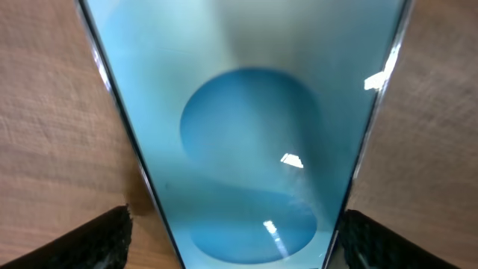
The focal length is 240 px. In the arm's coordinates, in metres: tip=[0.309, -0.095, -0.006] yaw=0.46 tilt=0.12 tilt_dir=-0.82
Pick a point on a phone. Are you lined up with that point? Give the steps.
Phone: at (246, 79)
Spot straight below the gripper: (236, 212)
Error right in the picture ≈ 0.002 m
Error up in the picture ≈ 0.057 m
Picture right, in the arm's axes = (cos(yaw), sin(yaw)) = (cos(0.46), sin(0.46)) = (0.896, 0.444)
Picture up, in the arm's axes = (-sin(yaw), cos(yaw)) = (-0.444, 0.896)
Move = error right * picture right + error up * picture up = 0.002 * (0.896, 0.444) + 0.057 * (-0.444, 0.896) = (-0.024, 0.052) m
New position = tip + move = (0.309, -0.095) + (-0.024, 0.052) = (0.285, -0.043) m
Distance to move = sqrt((-0.024)^2 + 0.052^2) = 0.057 m
Lined up (within 0.02 m)? 0.057 >= 0.02, so no
